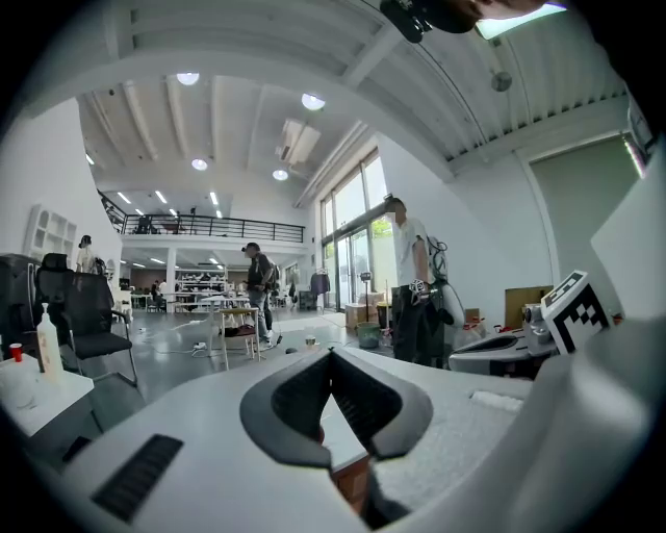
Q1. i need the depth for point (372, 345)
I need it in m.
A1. Approximately 2.091 m.

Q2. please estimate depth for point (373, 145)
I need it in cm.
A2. It's about 351.4 cm away.

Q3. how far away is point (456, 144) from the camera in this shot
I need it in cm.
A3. It's 146.3 cm away.

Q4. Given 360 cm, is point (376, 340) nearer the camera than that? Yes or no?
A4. yes

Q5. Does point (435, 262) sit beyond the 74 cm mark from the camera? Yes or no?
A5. yes

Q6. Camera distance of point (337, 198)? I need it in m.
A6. About 5.330 m from the camera.

